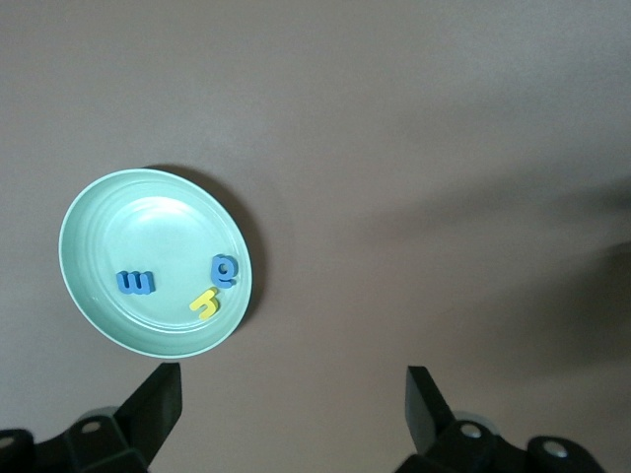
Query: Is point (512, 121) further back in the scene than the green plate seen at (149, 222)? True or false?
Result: False
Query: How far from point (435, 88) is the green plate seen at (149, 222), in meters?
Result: 0.300 m
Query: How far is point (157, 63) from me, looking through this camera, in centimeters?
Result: 34.6 cm
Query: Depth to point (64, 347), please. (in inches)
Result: 17.5 in
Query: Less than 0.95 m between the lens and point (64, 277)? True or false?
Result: True
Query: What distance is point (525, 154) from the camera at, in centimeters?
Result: 33.8 cm
